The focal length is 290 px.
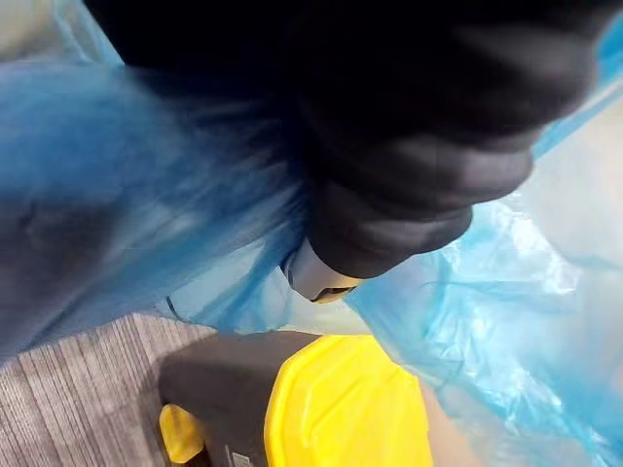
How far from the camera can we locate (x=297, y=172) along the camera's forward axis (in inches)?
3.45

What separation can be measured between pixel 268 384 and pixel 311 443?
0.078 m

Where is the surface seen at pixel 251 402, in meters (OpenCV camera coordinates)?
(-0.078, 0.188, 0.344)

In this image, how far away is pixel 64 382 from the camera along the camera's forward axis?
1.577ft

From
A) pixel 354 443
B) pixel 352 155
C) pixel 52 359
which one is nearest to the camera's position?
pixel 352 155

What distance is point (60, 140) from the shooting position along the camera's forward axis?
0.072 metres

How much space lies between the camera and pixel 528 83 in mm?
43

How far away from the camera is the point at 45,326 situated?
83mm

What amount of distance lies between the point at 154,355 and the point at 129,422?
11.9 centimetres

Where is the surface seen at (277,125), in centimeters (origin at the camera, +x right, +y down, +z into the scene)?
(-1.1, -3.3, 8.2)

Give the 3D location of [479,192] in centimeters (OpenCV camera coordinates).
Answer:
(3.4, -1.1, 6.0)

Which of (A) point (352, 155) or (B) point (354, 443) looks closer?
(A) point (352, 155)

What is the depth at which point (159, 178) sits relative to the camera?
0.264 ft

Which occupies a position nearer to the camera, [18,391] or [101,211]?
[101,211]

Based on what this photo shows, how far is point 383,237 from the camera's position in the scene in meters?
0.072

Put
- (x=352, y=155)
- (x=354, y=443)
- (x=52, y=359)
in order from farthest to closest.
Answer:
(x=52, y=359)
(x=354, y=443)
(x=352, y=155)

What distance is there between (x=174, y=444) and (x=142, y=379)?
0.441 ft

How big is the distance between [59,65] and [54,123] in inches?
0.67

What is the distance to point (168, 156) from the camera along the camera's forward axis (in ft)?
0.260

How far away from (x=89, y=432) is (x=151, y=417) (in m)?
0.099

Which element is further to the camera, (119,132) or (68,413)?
(68,413)

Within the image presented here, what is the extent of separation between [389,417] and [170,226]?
0.423m

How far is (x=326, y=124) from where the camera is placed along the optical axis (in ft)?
0.198
